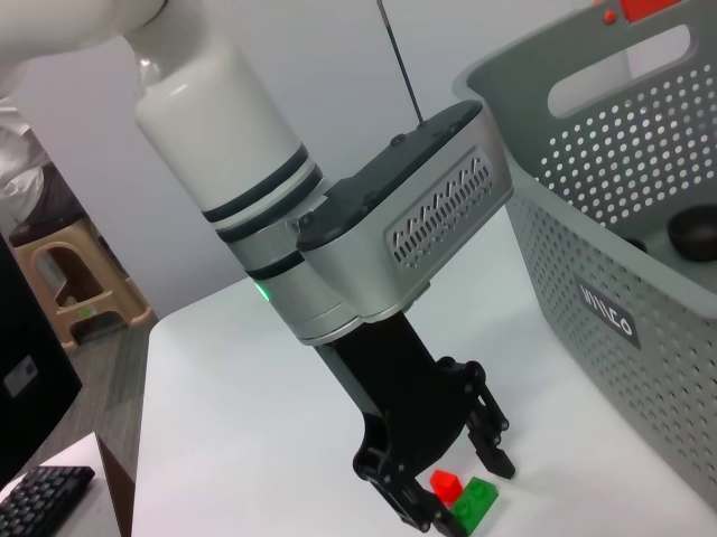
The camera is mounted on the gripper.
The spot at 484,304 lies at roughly 56.0 cm from the camera.
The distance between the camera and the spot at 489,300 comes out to 56.2 cm.
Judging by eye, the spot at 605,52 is 47.7 cm from the camera.
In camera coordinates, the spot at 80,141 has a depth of 72.2 cm.
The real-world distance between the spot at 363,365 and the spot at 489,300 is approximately 26.6 cm.
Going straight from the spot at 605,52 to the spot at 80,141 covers 52.8 cm.
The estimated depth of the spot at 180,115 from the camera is 27.3 cm.
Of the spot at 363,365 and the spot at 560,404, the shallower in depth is the spot at 363,365.
